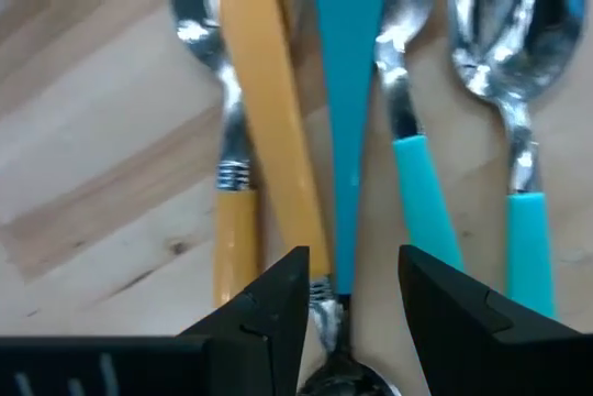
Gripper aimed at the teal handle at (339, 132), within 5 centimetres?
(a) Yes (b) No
(a) Yes
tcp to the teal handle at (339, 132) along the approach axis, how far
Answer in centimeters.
1.4 centimetres.
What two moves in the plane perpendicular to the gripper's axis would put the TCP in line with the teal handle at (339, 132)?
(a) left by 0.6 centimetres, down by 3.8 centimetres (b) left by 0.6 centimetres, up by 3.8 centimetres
(b) left by 0.6 centimetres, up by 3.8 centimetres
